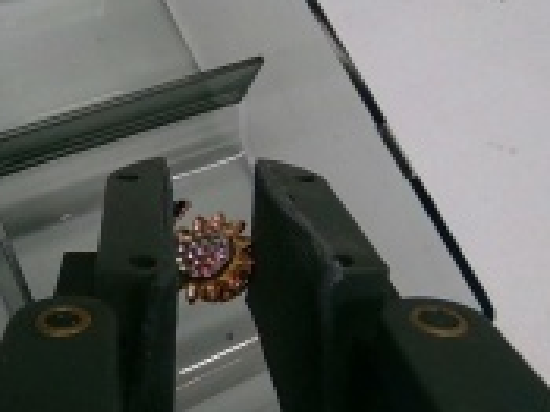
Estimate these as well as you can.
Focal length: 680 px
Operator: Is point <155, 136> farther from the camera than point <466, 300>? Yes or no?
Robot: yes
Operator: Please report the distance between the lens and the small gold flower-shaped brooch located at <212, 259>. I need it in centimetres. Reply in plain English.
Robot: The small gold flower-shaped brooch located at <212, 259> has a depth from the camera of 10.4 centimetres.
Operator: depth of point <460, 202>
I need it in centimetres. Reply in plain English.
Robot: The distance from the camera to point <460, 202> is 17.3 centimetres.
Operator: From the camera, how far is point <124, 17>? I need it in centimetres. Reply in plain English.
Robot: The distance from the camera to point <124, 17> is 15.6 centimetres.
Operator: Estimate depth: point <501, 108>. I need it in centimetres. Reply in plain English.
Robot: From the look of it, point <501, 108> is 18.9 centimetres from the camera.
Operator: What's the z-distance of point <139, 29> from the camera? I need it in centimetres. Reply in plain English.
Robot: Point <139, 29> sits 15.7 centimetres from the camera.
